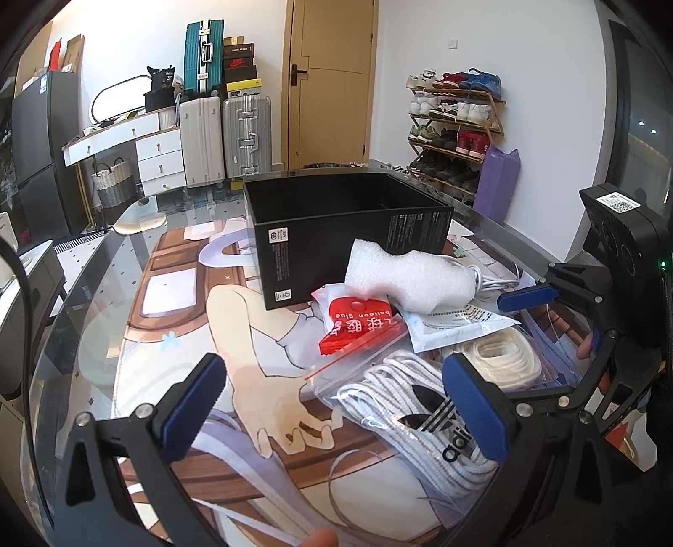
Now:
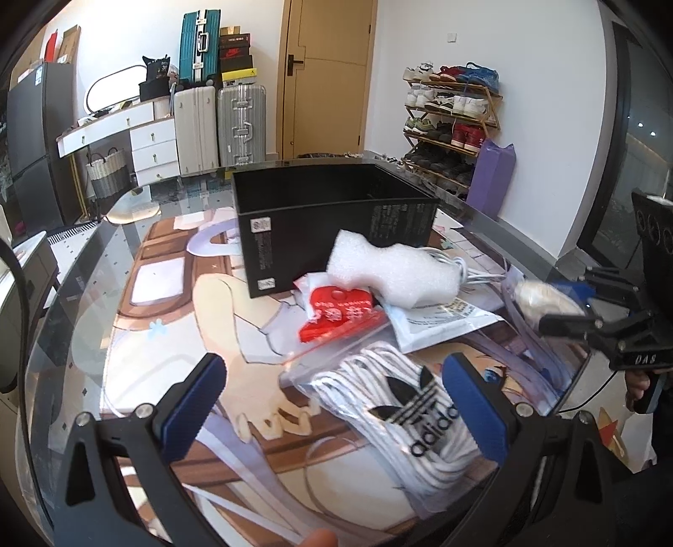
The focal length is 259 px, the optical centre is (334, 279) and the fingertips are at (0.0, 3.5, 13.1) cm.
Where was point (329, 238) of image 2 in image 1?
[345, 248]
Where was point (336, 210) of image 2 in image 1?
[352, 220]
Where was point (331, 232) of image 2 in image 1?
[346, 241]
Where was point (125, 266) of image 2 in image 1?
[132, 277]
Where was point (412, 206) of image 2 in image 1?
[427, 215]
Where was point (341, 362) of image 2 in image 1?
[365, 373]
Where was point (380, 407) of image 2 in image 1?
[408, 416]
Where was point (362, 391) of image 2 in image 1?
[390, 400]
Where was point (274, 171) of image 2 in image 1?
[288, 181]
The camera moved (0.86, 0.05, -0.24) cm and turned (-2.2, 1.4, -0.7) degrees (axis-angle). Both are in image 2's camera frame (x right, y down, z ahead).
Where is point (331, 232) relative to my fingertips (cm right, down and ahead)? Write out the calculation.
Same point in image 1: (346, 241)
Lens distortion: small
Without the rotation = (346, 241) rotated by (2.2, -1.4, 0.7) degrees = (340, 231)
Parallax in x = 340 − 331 = 9 px, too small to triangulate
Depth by eye ≈ 19.6 cm
Right of the camera = (x − centre x) × depth / focal length = (331 − 334) × 19.6 / 259 = -0.2 cm
Down from the camera = (y − centre y) × depth / focal length = (232 − 279) × 19.6 / 259 = -3.6 cm
From the fingertips = (right, down, depth) − fingertips = (-0.2, -3.6, 19.6) − (0.0, 3.5, 13.1) = (-0.2, -7.1, 6.5) cm
Between the fingers? no
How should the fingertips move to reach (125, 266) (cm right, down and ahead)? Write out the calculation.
Same point in image 1: (132, 277)
Lens distortion: too large to triangulate
Depth by eye ≈ 22.4 cm
Right of the camera ≈ -24.1 cm
Down from the camera ≈ -1.5 cm
From the fingertips = (right, down, depth) − fingertips = (-24.1, -1.5, 22.4) − (0.0, 3.5, 13.1) = (-24.1, -5.0, 9.3) cm
Between the fingers? no
